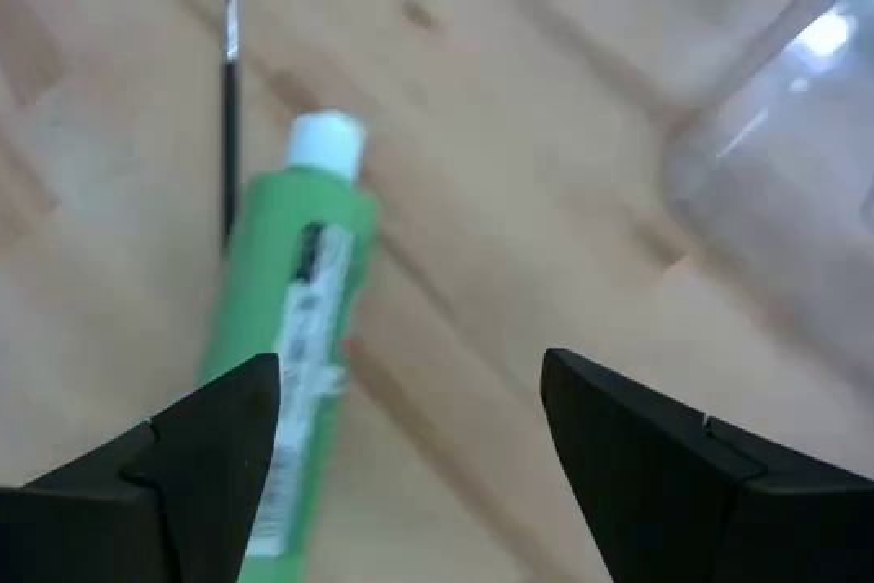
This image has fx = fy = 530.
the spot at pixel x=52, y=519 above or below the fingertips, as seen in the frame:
below
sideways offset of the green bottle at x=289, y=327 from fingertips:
left 4 cm
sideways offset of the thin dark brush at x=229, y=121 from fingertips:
left 7 cm
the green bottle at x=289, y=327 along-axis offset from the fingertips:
6 cm
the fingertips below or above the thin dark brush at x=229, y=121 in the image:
below
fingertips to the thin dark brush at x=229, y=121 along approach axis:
14 cm
